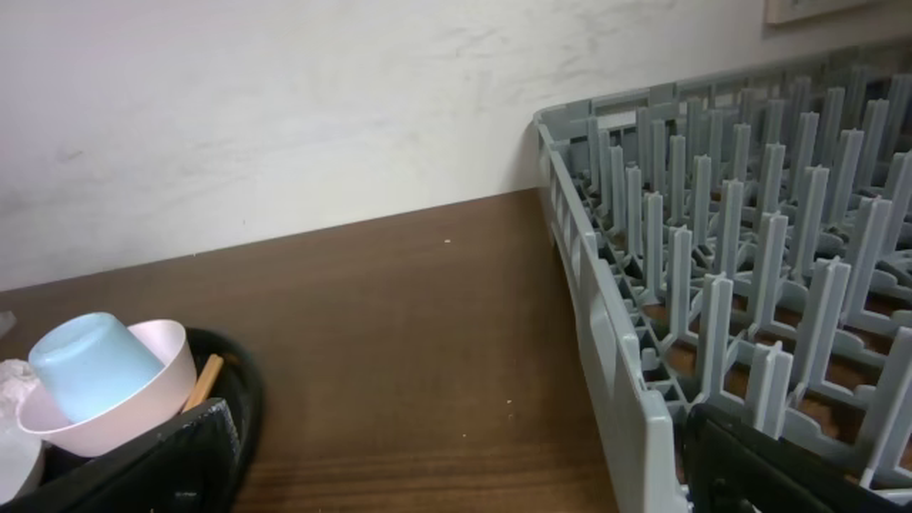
1. Which gripper side, right or left, should face the cup for a sideways push, as the camera sees it?
left
2. If a curtain were drawn across the photo starting from the right edge, would the cup be hidden before the centre is?
no
